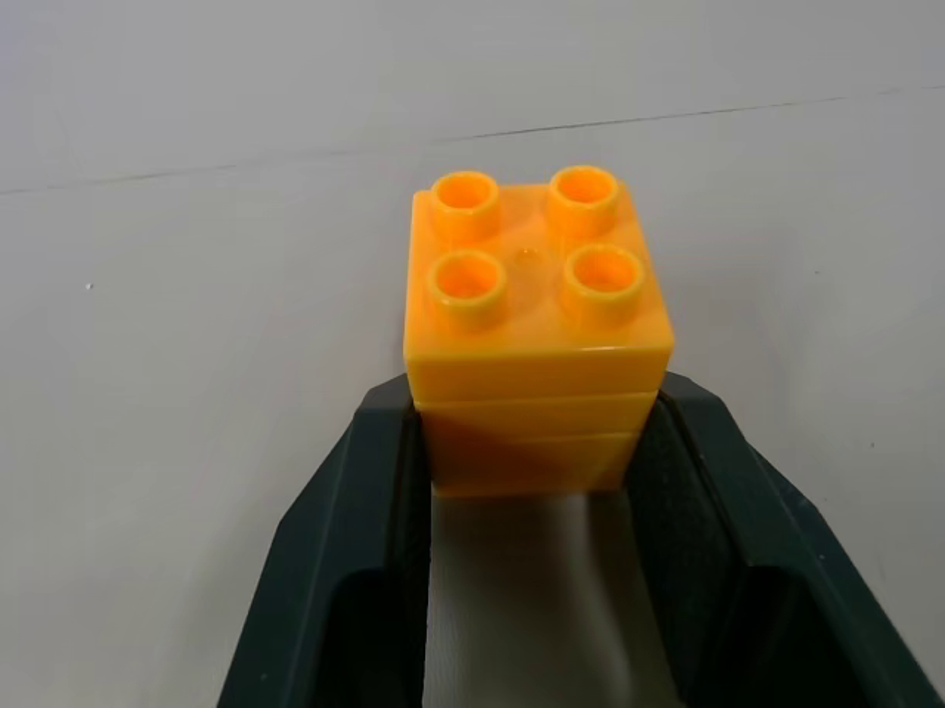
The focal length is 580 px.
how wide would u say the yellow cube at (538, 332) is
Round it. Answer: 3 centimetres
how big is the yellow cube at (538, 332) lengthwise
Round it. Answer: 5 centimetres
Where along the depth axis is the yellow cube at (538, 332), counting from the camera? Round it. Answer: 7 centimetres
